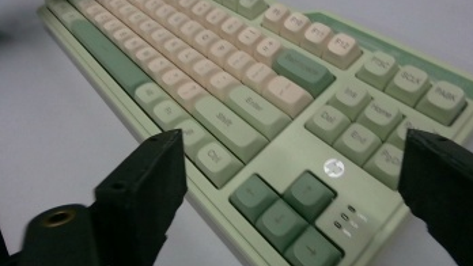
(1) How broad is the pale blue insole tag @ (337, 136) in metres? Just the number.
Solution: not in frame
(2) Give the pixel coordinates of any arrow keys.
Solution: (284, 216)
